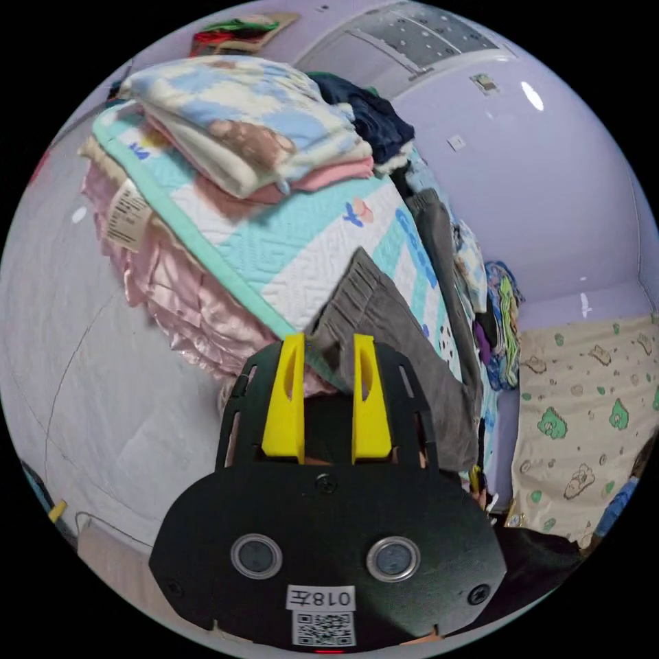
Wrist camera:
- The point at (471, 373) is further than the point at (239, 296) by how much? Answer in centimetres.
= 54.9
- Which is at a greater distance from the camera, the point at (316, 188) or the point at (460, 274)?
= point at (460, 274)
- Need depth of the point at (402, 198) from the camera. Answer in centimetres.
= 63.7
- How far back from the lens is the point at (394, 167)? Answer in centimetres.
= 56.9
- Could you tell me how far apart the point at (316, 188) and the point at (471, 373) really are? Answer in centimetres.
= 97.3
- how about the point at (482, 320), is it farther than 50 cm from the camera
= Yes.
